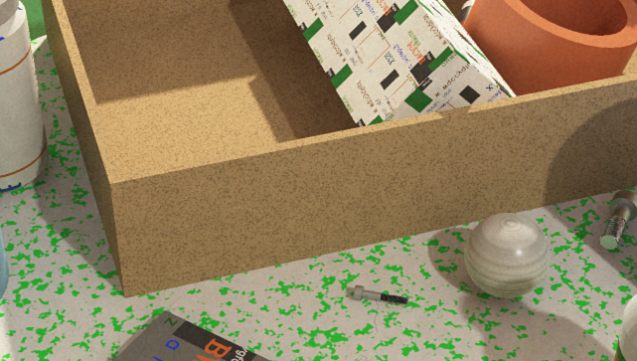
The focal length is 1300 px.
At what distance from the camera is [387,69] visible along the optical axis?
693 millimetres

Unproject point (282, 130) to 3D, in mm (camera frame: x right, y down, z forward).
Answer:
(-21, -29, 768)

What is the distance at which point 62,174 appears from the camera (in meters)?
0.740

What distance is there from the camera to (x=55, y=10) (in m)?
0.737

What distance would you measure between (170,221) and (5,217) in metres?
0.122

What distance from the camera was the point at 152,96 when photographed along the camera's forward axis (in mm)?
795

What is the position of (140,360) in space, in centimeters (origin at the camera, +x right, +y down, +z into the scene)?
(-8.4, 8.5, 61.5)

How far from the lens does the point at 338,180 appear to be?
0.658 metres

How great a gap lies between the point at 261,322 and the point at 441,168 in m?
0.124

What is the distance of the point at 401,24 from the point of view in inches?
27.62

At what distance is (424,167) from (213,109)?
167 millimetres

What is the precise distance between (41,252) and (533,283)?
258 millimetres

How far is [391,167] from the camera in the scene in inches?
26.16

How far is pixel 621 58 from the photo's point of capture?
753mm
